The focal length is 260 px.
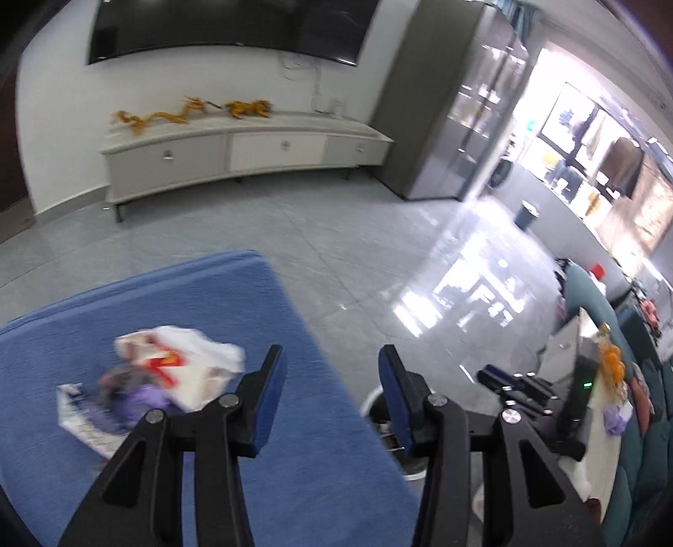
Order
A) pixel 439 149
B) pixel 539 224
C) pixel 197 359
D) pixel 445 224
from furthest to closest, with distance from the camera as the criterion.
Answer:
1. pixel 539 224
2. pixel 445 224
3. pixel 439 149
4. pixel 197 359

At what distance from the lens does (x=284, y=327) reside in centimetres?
34.7

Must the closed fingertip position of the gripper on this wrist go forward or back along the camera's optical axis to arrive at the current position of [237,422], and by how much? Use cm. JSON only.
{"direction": "back", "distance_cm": 6.2}

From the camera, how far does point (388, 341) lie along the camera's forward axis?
0.954 metres

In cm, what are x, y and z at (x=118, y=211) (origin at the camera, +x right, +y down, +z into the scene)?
(-103.9, -34.8, 89.6)

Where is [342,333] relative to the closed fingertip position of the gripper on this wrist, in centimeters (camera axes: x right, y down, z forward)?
(3.6, 14.3, 79.4)

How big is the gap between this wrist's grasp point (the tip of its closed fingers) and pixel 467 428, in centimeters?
8.2

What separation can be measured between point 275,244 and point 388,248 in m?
0.597

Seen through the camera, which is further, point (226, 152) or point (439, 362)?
point (226, 152)

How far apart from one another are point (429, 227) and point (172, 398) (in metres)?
1.766

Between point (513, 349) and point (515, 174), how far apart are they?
9.346 feet

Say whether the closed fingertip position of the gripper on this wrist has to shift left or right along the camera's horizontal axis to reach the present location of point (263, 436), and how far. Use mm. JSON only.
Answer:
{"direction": "left", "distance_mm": 23}

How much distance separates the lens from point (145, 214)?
1011mm

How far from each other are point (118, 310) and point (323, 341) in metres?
0.684

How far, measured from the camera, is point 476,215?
7.306 feet

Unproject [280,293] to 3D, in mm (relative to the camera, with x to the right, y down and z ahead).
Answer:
(-78, 15, 382)

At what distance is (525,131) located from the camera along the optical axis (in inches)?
84.65

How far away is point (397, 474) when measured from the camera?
0.823ft

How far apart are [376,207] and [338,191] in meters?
0.271

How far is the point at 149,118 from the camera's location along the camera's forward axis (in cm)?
79.5

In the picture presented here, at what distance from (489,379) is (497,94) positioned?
7.071ft

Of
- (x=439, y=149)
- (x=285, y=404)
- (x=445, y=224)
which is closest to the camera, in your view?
(x=285, y=404)

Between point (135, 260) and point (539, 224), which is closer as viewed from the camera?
point (135, 260)

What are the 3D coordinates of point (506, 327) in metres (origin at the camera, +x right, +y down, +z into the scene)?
(1.014, 0.253, 1.245)

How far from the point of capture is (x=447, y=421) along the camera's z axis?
0.063m

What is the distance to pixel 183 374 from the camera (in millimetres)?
237
